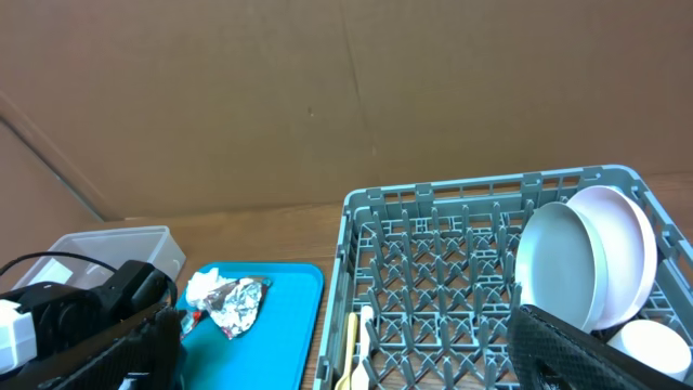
[INFO] farther from viewpoint the red packet at (192, 317) vs pixel (481, 369): red packet at (192, 317)
[INFO] farther from viewpoint the brown cardboard wall at (326, 99) vs pixel (532, 342): brown cardboard wall at (326, 99)
[INFO] farther from viewpoint pixel (500, 327) vs pixel (256, 120): pixel (256, 120)
[INFO] farther from viewpoint pixel (25, 96) vs pixel (539, 232): pixel (25, 96)
[INFO] depth of pixel (520, 105) (cm): 61.4
